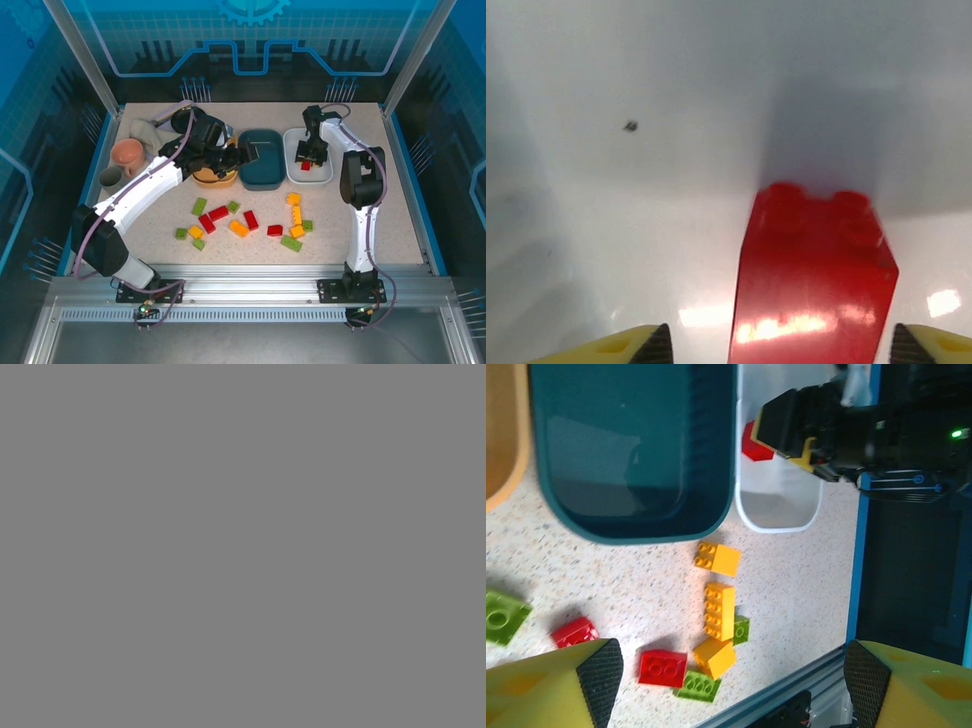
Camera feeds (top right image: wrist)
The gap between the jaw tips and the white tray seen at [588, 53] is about 8.4 cm.
